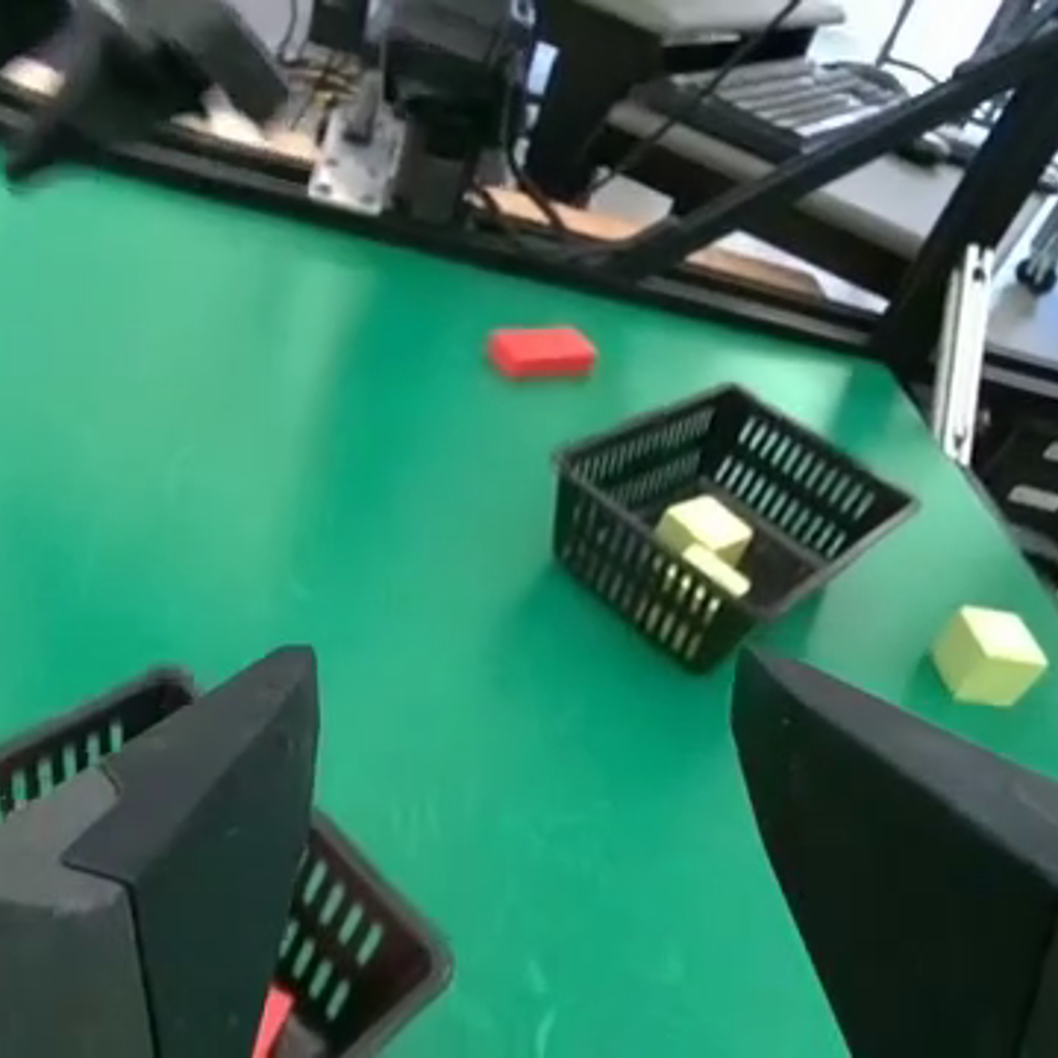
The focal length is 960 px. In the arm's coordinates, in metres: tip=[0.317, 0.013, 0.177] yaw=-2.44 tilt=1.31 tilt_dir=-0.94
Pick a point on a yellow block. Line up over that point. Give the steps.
Yellow block: at (700, 524)
Where the gripper would land: below the image
Gap right in the image ≈ 0.143 m
Gap up in the image ≈ 0.270 m
Image right, in the arm's axes = (cos(yaw), sin(yaw)) = (cos(-2.44), sin(-2.44)) = (-0.764, -0.645)
Image up, in the arm's axes = (-sin(yaw), cos(yaw)) = (0.645, -0.764)
Move = gap right × image right + gap up × image up = 0.143 × (-0.764, -0.645) + 0.270 × (0.645, -0.764) = (0.065, -0.299) m
Goal = tip + move = (0.317, 0.013) + (0.065, -0.299) = (0.382, -0.286) m
Distance to move = √(0.065² + (-0.299)²) = 0.306 m
Lined up to begin with (within 0.02 m)? 0.306 ≥ 0.02, so no
